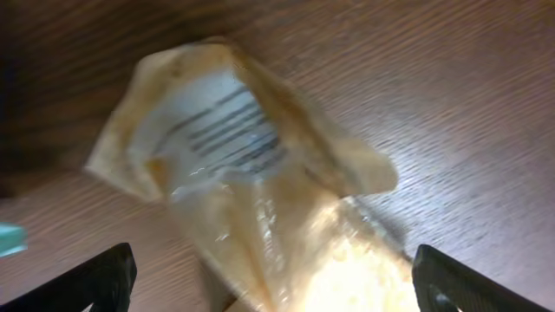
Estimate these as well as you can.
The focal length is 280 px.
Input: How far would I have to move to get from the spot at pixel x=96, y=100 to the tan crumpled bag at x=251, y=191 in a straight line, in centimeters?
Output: roughly 7.9 cm
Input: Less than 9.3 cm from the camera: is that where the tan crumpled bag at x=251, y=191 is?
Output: no
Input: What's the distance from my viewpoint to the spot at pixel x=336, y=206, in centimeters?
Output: roughly 14.2 cm
